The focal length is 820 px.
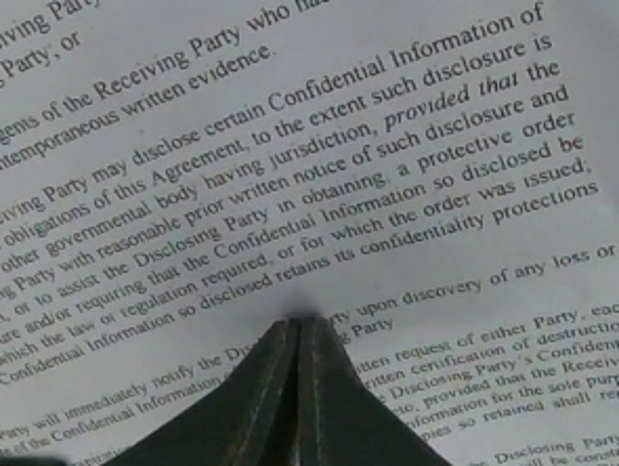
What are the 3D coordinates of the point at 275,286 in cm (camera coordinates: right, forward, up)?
(-0.6, 14.8, -1.0)

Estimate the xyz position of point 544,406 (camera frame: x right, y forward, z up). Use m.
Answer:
(0.047, 0.162, -0.034)

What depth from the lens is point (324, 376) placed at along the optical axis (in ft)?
0.358

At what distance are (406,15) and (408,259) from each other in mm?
44

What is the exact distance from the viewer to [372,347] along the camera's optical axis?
0.155 metres

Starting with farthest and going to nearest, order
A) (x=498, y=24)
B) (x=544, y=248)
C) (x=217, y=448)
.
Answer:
(x=544, y=248)
(x=498, y=24)
(x=217, y=448)

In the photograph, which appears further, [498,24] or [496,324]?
[496,324]

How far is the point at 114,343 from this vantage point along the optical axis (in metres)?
0.157

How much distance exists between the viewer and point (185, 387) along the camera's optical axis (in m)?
0.162

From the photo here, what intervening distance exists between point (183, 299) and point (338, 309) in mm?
28

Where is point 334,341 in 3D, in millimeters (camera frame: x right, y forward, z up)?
(4, 127, -17)

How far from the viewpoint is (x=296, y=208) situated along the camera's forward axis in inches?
5.50

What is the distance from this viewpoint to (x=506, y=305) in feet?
0.489

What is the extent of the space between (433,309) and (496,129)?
3.7 cm

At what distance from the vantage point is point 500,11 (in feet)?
0.394

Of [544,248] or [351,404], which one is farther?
[544,248]

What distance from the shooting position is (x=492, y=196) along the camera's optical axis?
137 mm

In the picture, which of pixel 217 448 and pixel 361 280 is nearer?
pixel 217 448

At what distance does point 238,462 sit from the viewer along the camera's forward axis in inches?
3.23

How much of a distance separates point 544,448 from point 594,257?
0.047 metres

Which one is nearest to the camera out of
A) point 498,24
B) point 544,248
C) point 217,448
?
point 217,448

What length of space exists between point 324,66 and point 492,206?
1.48 inches

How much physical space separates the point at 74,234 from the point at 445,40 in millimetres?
71
